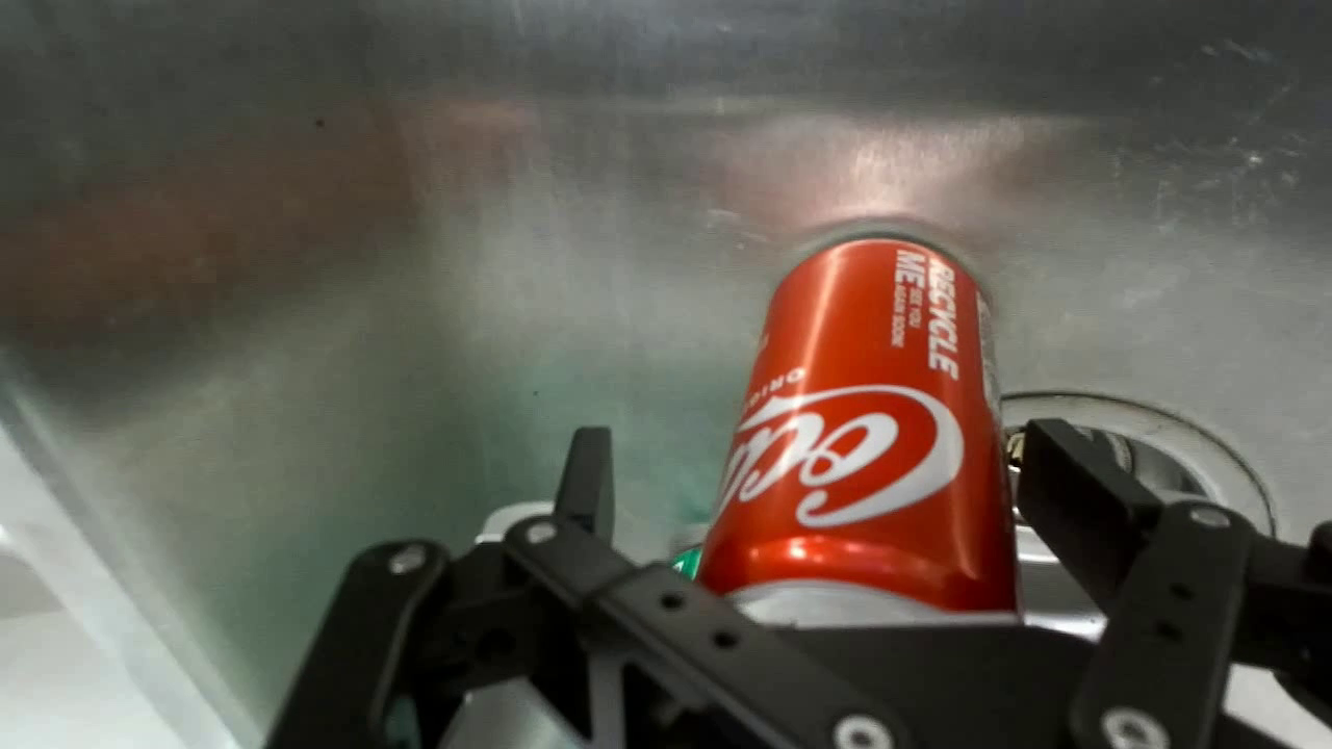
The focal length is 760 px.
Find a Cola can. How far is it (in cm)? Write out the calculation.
Location: (863, 344)
Edges: (735, 434), (999, 429)
Span in the image = √((999 - 735)² + (434 - 429)²) = 264 px
Real span ≈ 5.1 cm
Distance = focal length · real span / span in the image = 760 · 5.1 / 264 = 14.7 cm
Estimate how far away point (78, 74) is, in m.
0.10
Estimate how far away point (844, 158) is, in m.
0.18
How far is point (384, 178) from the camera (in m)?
0.16
